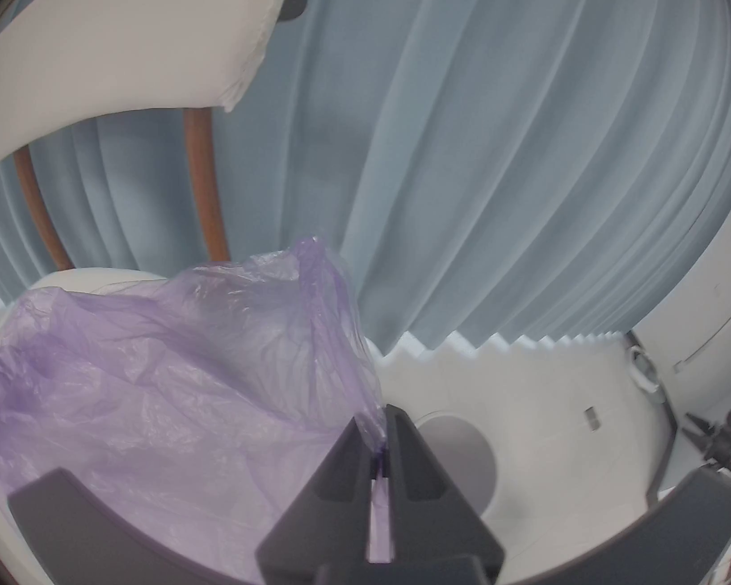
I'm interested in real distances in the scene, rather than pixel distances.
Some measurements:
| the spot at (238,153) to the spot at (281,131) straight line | 6.7 cm |
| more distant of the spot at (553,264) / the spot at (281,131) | The spot at (553,264) |
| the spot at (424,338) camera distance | 70.6 cm |
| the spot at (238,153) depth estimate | 22.8 cm |
